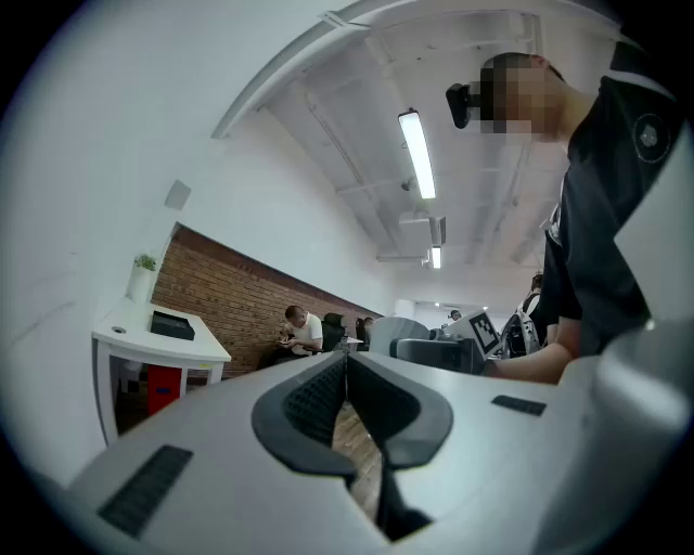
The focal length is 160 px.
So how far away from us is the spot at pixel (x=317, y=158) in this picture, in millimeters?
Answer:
Approximately 2023 millimeters.
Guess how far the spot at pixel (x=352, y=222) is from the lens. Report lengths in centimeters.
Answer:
About 304.7 centimeters from the camera.
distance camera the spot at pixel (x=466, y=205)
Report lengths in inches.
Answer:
That's 95.8 inches.
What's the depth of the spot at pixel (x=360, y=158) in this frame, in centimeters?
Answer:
Roughly 207.6 centimeters from the viewpoint.
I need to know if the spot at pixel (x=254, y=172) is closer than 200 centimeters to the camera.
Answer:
yes
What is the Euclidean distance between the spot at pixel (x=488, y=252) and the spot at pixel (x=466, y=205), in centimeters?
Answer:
I get 184.2 centimeters.
